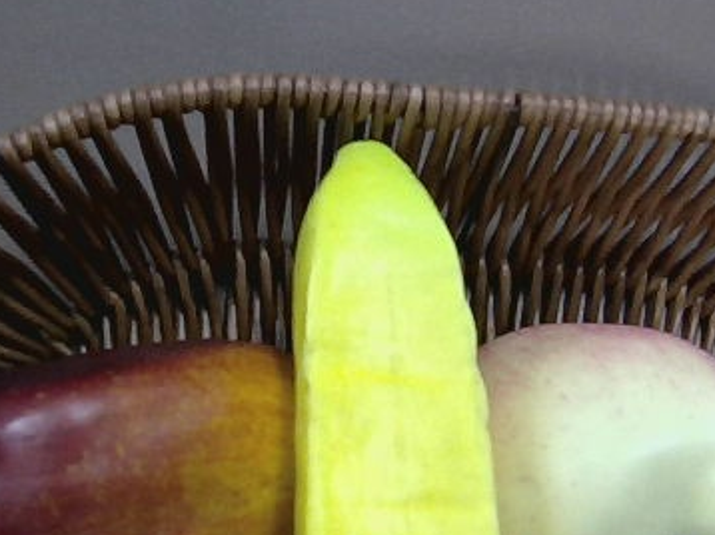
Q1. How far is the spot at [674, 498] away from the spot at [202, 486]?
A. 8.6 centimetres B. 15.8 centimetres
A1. A

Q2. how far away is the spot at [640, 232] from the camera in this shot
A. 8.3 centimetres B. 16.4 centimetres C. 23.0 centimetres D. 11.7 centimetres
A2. C

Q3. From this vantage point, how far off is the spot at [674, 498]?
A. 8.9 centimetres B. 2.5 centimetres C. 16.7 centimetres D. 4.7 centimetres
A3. C

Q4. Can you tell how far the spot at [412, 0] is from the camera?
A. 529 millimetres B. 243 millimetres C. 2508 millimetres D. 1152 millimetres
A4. B

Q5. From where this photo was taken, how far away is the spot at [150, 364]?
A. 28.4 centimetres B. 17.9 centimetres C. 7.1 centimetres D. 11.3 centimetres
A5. B

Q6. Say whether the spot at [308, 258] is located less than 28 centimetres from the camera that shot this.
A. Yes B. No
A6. A

